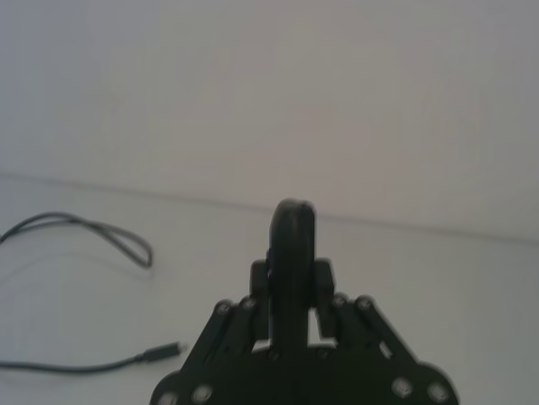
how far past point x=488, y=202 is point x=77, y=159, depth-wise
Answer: 15.6 cm
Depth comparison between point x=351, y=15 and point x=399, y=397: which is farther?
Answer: point x=351, y=15
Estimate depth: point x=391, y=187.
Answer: 51.7 cm
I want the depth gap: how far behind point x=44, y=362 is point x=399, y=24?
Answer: 10.7 cm
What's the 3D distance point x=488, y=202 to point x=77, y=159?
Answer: 68.1 cm
